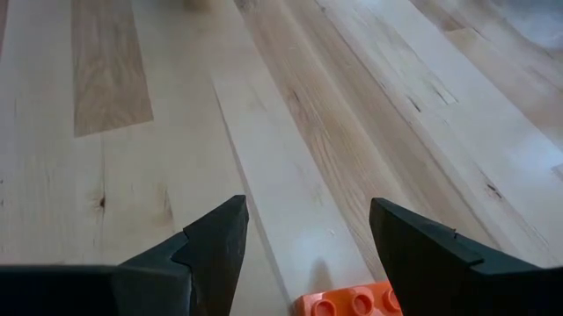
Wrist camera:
<question>What depth would a depth sensor at the camera report for the orange block @ (368,299)?
a. 12 centimeters
b. 20 centimeters</question>
<answer>a</answer>
<question>Is the orange block @ (368,299) sitting left or right of the fingertips?
a. left
b. right</question>
<answer>b</answer>
<question>Would you say the end effector should go up or down, in its camera view, to point directly at the orange block @ (368,299)?
a. up
b. down</question>
<answer>b</answer>
